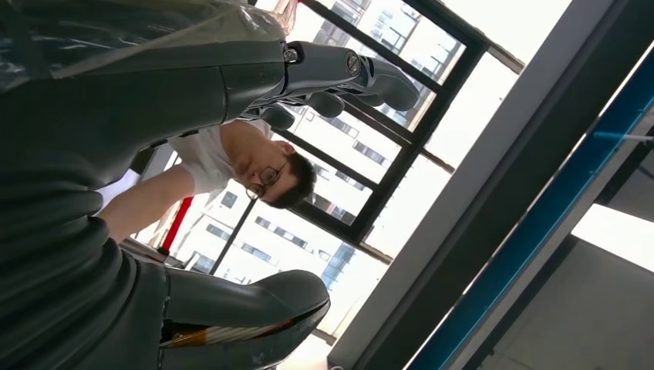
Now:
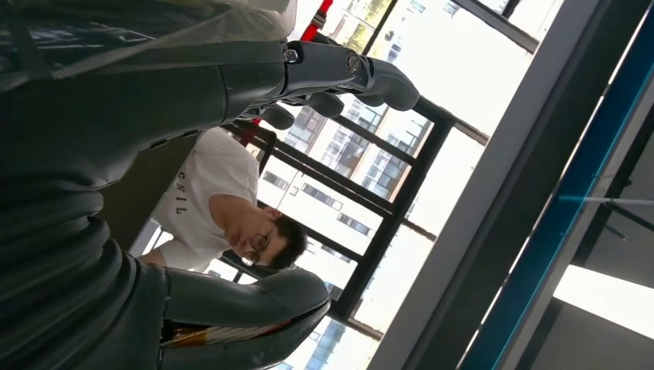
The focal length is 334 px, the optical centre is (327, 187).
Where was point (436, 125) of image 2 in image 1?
[468, 48]
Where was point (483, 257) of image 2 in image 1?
[500, 192]
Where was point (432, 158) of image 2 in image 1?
[459, 86]
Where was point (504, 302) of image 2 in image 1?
[517, 238]
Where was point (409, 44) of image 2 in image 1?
out of view
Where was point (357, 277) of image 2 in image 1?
[370, 205]
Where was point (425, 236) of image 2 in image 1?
[443, 167]
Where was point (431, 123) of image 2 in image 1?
[461, 47]
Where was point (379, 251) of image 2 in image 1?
[395, 181]
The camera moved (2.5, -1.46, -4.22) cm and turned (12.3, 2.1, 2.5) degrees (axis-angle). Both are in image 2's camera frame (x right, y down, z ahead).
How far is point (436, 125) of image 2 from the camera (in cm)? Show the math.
In image 1: (468, 48)
Lens distortion: small
Corrected for the turn = (468, 48) rotated by (-12.3, -2.1, -2.5) degrees = (441, 122)
Shift in x = 441 - 436 = 5 px, too small to triangulate
Depth by eye ≈ 234.0 cm
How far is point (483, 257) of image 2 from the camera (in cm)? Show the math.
In image 1: (500, 192)
Lens distortion: small
Corrected for the turn = (500, 192) rotated by (-12.3, -2.1, -2.5) degrees = (490, 257)
Shift in x = 490 - 483 = 7 px, too small to triangulate
Depth by eye ≈ 209.5 cm
